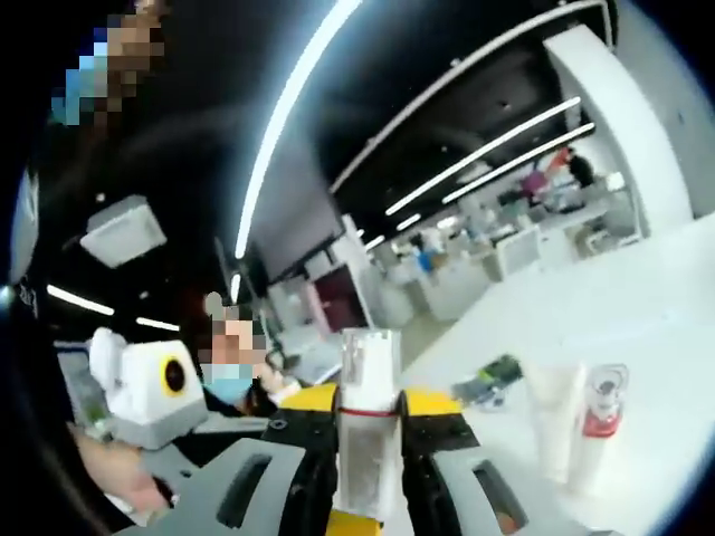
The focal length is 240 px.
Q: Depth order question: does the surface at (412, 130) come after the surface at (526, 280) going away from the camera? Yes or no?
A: Yes.
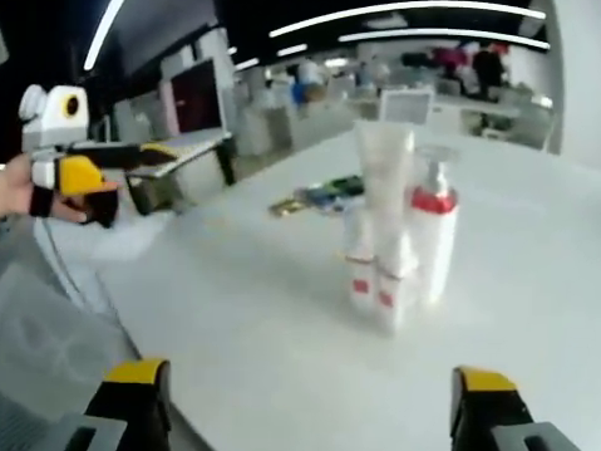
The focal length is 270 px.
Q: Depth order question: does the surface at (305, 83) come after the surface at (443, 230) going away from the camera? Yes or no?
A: Yes.
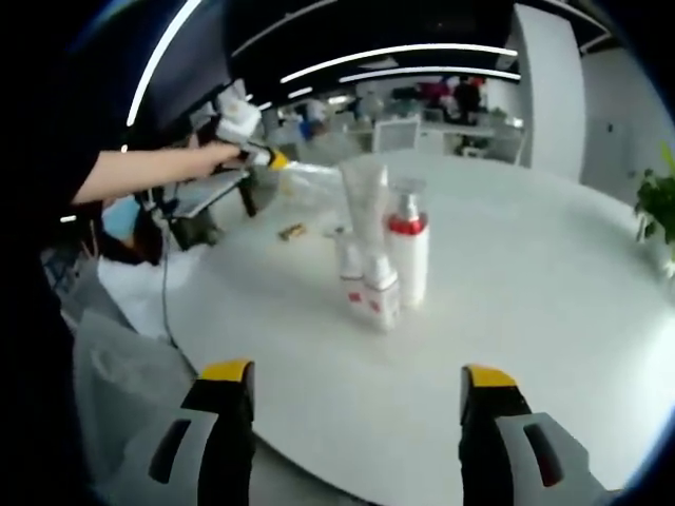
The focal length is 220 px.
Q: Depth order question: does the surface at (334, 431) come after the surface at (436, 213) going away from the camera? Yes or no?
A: No.
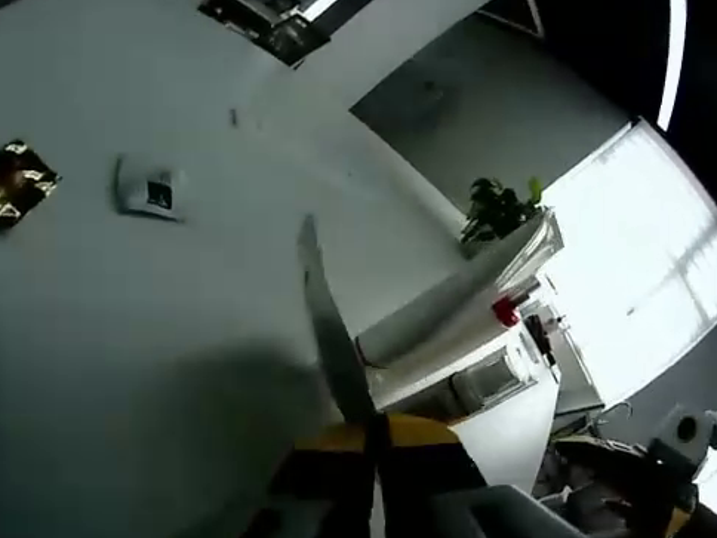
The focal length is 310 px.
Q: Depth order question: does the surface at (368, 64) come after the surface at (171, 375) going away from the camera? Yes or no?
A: Yes.
